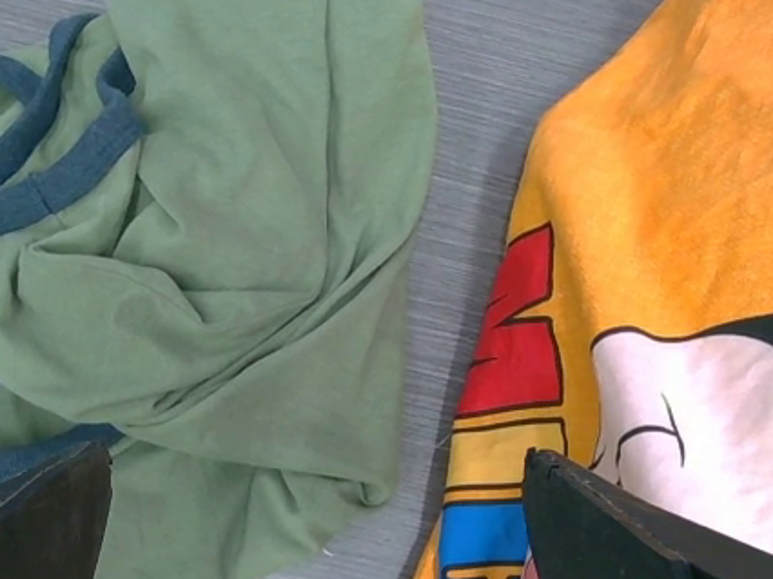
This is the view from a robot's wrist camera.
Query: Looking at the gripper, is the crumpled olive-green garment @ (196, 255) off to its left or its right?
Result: Left.
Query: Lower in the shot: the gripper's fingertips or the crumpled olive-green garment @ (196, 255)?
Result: The gripper's fingertips.
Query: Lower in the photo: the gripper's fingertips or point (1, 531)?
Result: Point (1, 531).
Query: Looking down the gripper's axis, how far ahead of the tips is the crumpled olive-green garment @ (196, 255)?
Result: 5.1 inches.
